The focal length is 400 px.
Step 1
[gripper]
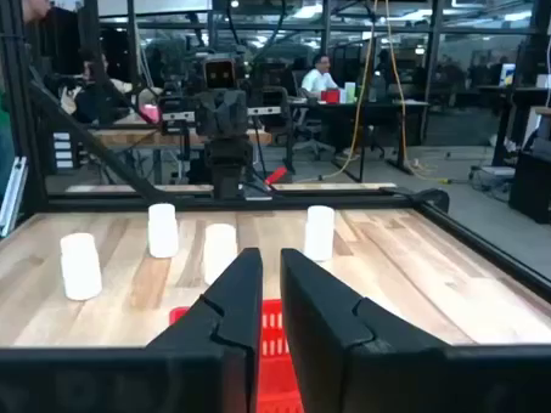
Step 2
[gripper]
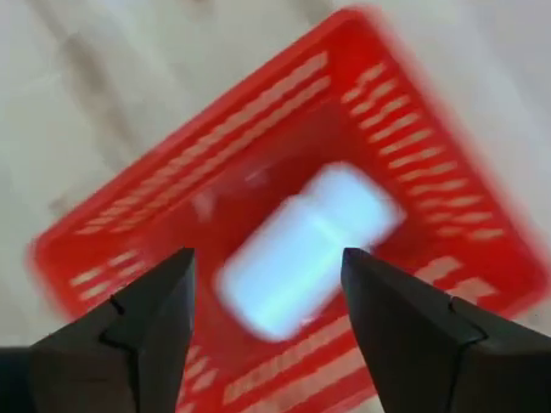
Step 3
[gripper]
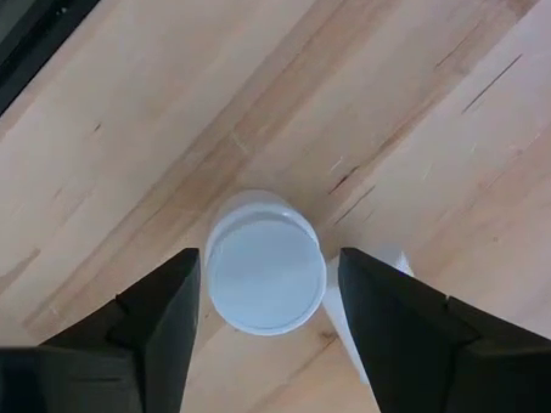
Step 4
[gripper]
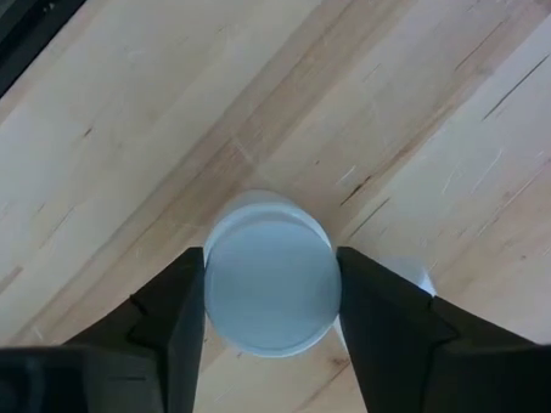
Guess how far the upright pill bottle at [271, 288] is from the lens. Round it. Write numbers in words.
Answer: Ten centimetres.
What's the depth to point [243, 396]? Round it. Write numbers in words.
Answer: Seventeen centimetres.
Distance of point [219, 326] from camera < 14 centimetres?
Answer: Yes.
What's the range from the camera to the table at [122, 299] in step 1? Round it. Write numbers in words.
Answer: Forty-five centimetres.
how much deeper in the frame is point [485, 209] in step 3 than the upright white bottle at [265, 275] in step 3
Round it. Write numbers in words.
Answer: Eight centimetres.
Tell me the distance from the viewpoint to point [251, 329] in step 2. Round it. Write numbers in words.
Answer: Twenty centimetres.
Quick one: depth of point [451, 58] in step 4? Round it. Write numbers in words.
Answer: Seventeen centimetres.
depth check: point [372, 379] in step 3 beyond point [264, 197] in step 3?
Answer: No.
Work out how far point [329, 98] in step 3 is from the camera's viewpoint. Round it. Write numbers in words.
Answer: Eighteen centimetres.
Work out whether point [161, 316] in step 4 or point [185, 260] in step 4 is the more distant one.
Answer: Point [185, 260] in step 4.
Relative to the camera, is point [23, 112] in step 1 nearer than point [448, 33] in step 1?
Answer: Yes.
